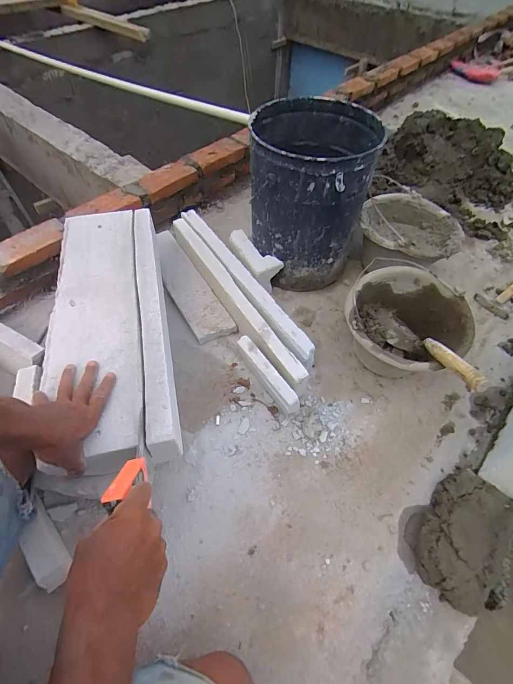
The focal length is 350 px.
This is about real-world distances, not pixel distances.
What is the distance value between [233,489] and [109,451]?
25.7cm

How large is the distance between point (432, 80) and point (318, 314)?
169.3 centimetres

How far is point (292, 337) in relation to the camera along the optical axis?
75.5 cm

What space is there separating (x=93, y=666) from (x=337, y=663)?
445 millimetres

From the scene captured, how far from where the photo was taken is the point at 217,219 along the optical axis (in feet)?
3.725

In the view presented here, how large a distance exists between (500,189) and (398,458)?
1.047 metres

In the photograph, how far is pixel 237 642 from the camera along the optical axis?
1.772 ft

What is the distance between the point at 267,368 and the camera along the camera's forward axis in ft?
2.339

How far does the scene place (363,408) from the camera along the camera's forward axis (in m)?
0.771

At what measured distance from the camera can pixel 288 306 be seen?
92.7 cm

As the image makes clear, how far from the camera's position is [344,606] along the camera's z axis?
57.0cm

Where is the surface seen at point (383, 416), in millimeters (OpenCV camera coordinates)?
(277, 164, 759)

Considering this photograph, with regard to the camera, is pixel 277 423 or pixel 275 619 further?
pixel 277 423

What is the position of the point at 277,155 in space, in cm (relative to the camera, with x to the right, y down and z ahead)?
(4.2, -36.2, 67.6)

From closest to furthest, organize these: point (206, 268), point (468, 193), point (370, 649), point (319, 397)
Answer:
point (370, 649), point (319, 397), point (206, 268), point (468, 193)

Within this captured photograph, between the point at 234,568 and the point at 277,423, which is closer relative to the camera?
the point at 234,568

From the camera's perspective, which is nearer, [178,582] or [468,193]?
[178,582]

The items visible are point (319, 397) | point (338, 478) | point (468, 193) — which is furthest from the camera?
point (468, 193)

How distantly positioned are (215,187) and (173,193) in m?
0.171

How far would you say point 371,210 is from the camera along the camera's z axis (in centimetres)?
93.3

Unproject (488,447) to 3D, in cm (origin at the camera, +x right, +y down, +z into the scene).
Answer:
(47.6, 21.5, 71.2)

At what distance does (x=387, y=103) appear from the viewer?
1.619 m

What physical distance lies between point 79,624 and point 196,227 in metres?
0.860
